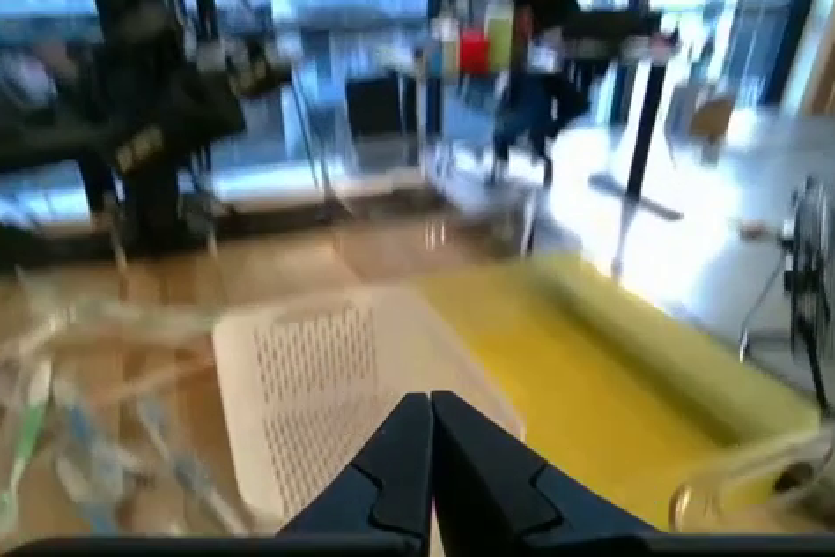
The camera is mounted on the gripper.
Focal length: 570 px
Prompt: Going by the picture, should the toothbrush at column 6, row 508 be shifted right or left to make it more off-centre?
1) right 2) left
Response: 2) left

Prompt: From which side should air be blown at the toothbrush at column 6, row 508 to move it away from the photo's middle, right or left?
1) left 2) right
Response: 2) right

